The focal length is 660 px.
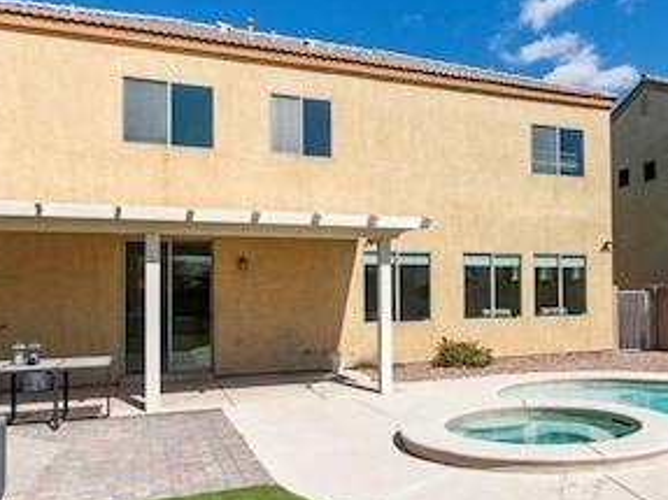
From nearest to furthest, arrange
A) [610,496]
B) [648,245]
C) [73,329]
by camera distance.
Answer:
[610,496] → [73,329] → [648,245]

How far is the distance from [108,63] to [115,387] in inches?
256

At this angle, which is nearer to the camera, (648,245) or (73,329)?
(73,329)

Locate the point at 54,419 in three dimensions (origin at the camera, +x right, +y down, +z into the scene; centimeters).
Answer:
(-408, 261, 1130)

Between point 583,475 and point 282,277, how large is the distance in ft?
31.1

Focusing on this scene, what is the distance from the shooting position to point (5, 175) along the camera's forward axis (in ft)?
46.9

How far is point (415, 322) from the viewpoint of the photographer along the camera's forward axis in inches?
647

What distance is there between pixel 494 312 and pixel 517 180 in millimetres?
3664

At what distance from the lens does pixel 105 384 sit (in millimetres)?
14612

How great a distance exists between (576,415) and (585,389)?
3339 millimetres

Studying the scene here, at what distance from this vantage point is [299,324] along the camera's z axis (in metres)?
15.7

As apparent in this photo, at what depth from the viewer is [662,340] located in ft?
58.9

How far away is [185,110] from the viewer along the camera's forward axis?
49.7ft

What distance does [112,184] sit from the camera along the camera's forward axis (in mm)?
14676

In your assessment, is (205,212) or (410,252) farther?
(410,252)

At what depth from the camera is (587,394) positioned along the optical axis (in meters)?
13.3

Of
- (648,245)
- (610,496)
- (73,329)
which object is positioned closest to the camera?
(610,496)

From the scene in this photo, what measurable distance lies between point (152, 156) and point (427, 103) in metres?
6.53

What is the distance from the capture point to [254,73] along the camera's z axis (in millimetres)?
15546

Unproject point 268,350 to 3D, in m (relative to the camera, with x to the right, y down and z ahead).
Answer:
(-1.31, 2.27, 15.62)

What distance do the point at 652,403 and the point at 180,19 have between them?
15.2m

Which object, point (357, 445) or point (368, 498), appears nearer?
point (368, 498)

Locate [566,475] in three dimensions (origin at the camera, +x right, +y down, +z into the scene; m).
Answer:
(2.73, 2.66, 7.33)
